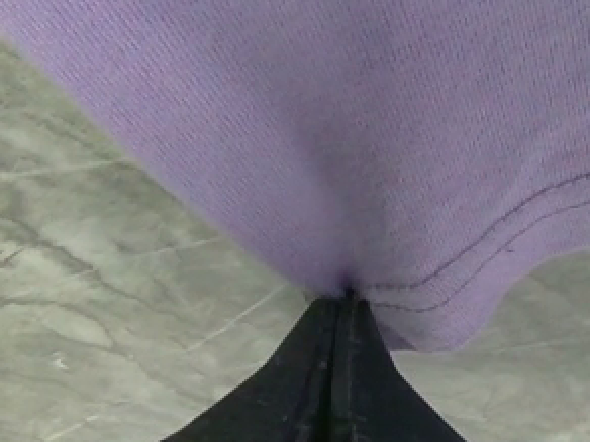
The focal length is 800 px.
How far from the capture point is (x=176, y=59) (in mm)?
101

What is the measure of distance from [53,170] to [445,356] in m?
0.09

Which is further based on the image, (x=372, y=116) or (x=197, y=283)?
(x=197, y=283)

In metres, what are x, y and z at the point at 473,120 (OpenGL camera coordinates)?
(0.026, 0.015, -0.113)

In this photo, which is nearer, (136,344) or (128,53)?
(128,53)

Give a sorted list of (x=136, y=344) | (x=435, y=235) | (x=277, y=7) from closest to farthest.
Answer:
(x=277, y=7), (x=435, y=235), (x=136, y=344)

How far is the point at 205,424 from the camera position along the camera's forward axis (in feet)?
0.30

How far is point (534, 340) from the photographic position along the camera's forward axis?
165 millimetres

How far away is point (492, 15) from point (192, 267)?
6.6 cm

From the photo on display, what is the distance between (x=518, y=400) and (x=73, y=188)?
118mm

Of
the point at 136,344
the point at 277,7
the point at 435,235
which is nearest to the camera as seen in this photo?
the point at 277,7

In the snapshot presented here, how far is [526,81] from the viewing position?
0.11 m

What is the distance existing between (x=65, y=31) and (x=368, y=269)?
0.209 feet

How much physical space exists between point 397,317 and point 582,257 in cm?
3.6

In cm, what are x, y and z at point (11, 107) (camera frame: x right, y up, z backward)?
(-3.7, 1.5, -10.8)

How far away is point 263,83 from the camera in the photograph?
10.5cm

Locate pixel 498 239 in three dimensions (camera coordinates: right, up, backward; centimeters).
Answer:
(3.5, -0.3, -13.4)

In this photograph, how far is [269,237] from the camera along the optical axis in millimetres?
129

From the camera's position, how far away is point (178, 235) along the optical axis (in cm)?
13.1

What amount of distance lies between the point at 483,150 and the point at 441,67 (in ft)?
0.06

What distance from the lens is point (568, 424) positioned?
199 mm

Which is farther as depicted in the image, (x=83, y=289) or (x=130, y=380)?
(x=130, y=380)

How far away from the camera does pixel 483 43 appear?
0.337ft
